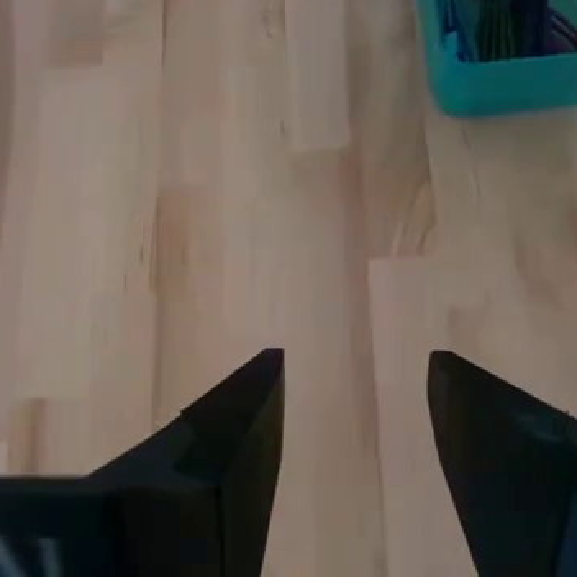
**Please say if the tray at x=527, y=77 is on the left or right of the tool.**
Right

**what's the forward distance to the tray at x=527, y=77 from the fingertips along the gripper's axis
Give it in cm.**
Roughly 24.3cm

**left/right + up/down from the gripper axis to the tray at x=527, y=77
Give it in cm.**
Right: 11.5cm, then up: 6.5cm

